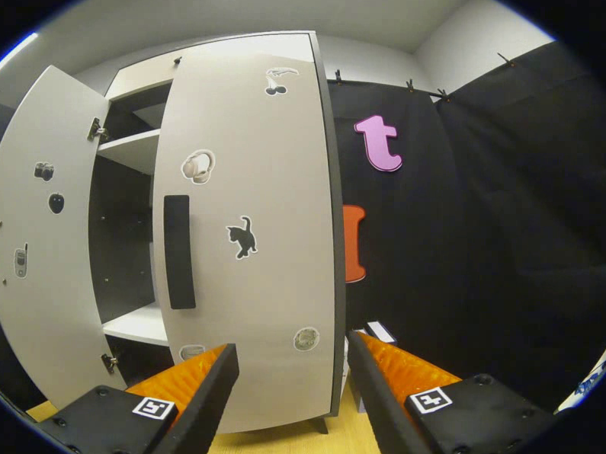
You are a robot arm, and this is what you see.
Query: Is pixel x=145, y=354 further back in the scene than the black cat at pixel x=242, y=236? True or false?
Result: true
